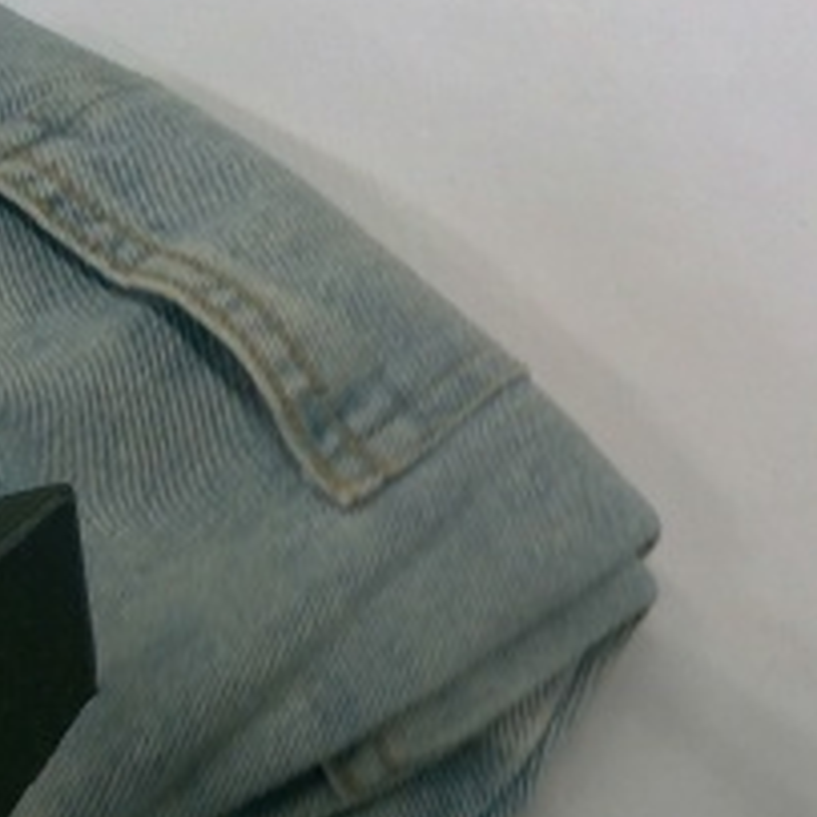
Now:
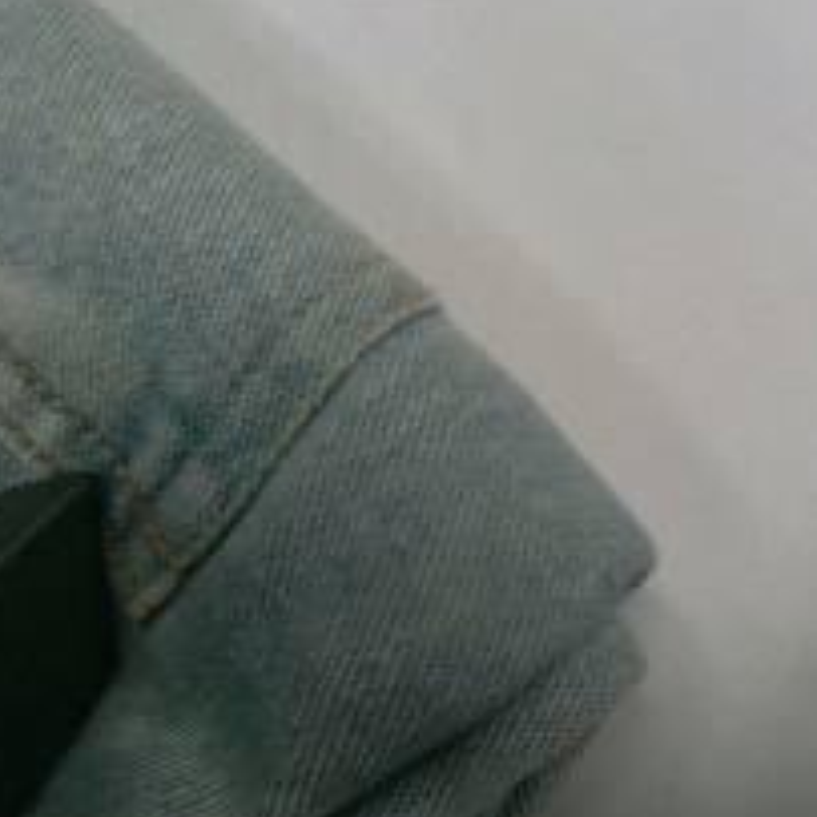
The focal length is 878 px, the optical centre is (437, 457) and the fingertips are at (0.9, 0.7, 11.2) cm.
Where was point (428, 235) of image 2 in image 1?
[515, 338]
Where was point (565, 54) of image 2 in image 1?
[601, 224]
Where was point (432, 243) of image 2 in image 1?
[522, 337]
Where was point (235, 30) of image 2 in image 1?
[377, 203]
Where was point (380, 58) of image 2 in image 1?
[477, 223]
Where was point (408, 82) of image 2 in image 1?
[497, 239]
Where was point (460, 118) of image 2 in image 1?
[533, 263]
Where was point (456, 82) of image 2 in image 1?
[530, 239]
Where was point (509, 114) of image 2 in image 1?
[565, 261]
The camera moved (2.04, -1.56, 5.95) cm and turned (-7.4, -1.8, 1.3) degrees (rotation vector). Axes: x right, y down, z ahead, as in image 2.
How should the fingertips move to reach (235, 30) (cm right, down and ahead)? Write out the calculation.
In image 1: (377, 203)
Lens distortion: small
Without the rotation = (377, 203) rotated by (7.4, 1.8, -1.3) degrees = (395, 76)
Shift in x = 395 − 235 = 160 px
Pixels from centre = 395 − 437 = -42 px
Depth = (focal length × move right − pixels from centre × move ahead) ÷ shift = (878 × 2.04 − (-42) × 5.95) ÷ 160 = (1791.12 − (-249.9)) ÷ 160 = 2041.02 ÷ 160 = 12.8 cm
Right of the camera = (x − centre x) × depth ÷ focal length = (235 − 437) × 12.8 ÷ 878 = -2.9 cm
Down from the camera = (y − centre y) × depth ÷ focal length = (30 − 457) × 12.8 ÷ 878 = -6.2 cm
Offset = (right, down, depth) − fingertips = (-2.9, -6.2, 12.8) − (0.9, 0.7, 11.2) = (-3.8, -6.9, 1.6) cm
Between the fingers? no
